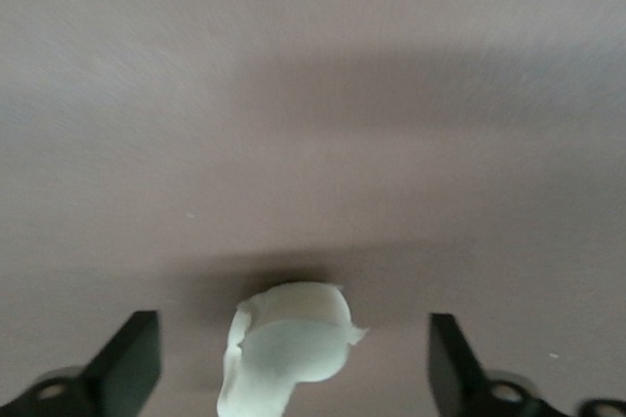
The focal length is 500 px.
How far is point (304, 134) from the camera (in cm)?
17.9
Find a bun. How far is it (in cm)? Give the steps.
Pixel: (289, 359)
Edges: (216, 406), (339, 291)
Size in the image = √((339 - 216)² + (406 - 291)²) = 168 px
Real size ≈ 5.8 cm
Depth = focal length × real size / size in the image = 500 × 5.8 / 168 = 17.3 cm
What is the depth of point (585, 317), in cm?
19.8
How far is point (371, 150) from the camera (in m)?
0.18
